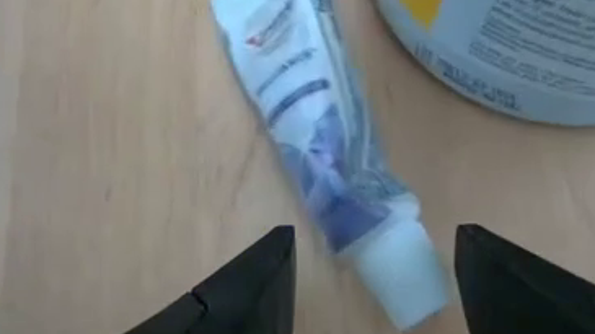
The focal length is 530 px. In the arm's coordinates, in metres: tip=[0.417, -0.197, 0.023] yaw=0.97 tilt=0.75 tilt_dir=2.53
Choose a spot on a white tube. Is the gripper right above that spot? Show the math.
White tube: pixel (325, 144)
Where the gripper would land: (371, 252)
Offset right in the picture: about -0.010 m
Offset up in the picture: about 0.022 m
Picture right, in the arm's axes = (cos(yaw), sin(yaw)) = (cos(0.97), sin(0.97)) = (0.565, 0.825)
Picture up, in the arm's axes = (-sin(yaw), cos(yaw)) = (-0.825, 0.565)
Move = offset right * picture right + offset up * picture up = -0.010 * (0.565, 0.825) + 0.022 * (-0.825, 0.565) = (-0.024, 0.004) m
Target = tip + move = (0.417, -0.197) + (-0.024, 0.004) = (0.393, -0.193) m
Length of the move = sqrt((-0.024)^2 + 0.004^2) = 0.024 m
Lined up (within 0.02 m)? 0.024 >= 0.02, so no
